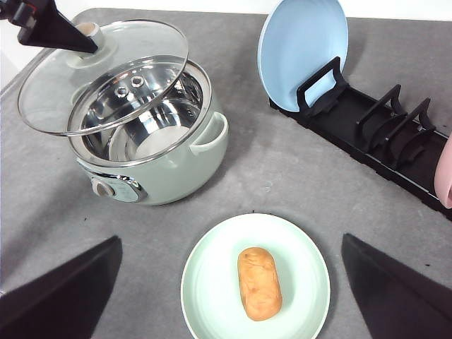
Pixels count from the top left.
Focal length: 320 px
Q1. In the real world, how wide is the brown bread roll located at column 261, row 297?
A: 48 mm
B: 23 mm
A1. A

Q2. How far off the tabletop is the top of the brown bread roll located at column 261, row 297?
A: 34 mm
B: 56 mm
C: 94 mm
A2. B

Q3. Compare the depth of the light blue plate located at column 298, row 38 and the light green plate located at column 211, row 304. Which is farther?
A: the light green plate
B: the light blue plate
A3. B

